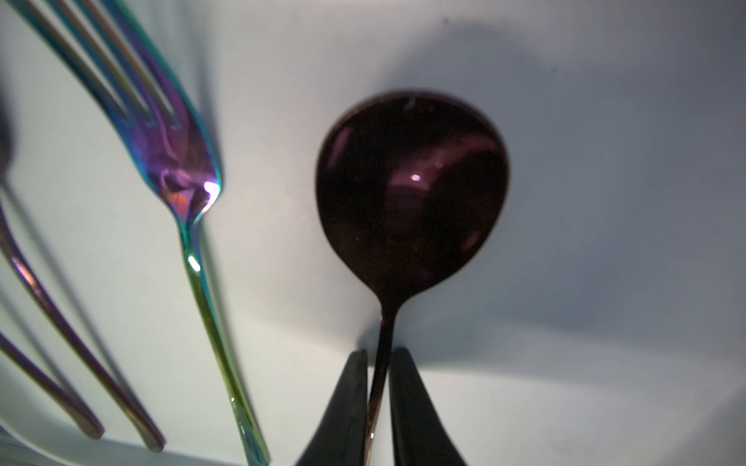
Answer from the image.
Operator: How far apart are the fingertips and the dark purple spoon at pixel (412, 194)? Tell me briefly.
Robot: Something like 6.5 cm.
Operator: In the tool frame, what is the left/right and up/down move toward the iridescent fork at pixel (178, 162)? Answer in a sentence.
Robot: 5.6 cm left and 7.1 cm up should do it.
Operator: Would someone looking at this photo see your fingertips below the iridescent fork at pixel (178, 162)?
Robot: Yes.
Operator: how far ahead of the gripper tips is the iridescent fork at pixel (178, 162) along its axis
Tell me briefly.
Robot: 0.5 cm ahead.
